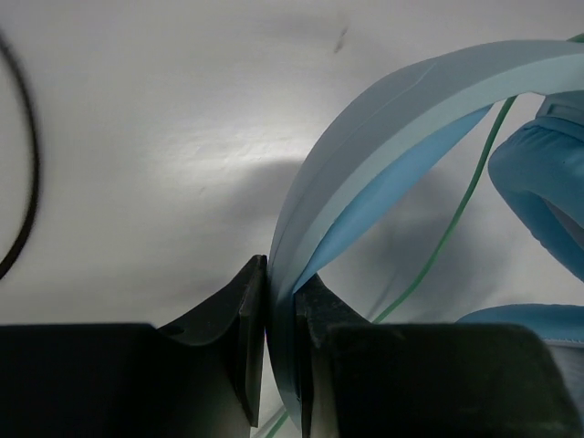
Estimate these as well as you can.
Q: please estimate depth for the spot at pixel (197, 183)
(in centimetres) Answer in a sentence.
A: Seen from the camera, the spot at pixel (197, 183) lies at a depth of 18.4 centimetres.
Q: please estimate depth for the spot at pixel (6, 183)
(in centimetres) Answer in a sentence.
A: Seen from the camera, the spot at pixel (6, 183) lies at a depth of 15.5 centimetres.
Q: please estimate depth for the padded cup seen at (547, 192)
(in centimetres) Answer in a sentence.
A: Seen from the camera, the padded cup seen at (547, 192) lies at a depth of 13.6 centimetres.
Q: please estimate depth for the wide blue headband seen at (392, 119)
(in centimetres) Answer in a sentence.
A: Seen from the camera, the wide blue headband seen at (392, 119) lies at a depth of 9.3 centimetres.
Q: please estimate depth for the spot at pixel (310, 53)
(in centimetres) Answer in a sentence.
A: Seen from the camera, the spot at pixel (310, 53) lies at a depth of 20.7 centimetres.
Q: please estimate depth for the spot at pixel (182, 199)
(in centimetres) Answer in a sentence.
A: Seen from the camera, the spot at pixel (182, 199) lies at a depth of 18.1 centimetres.
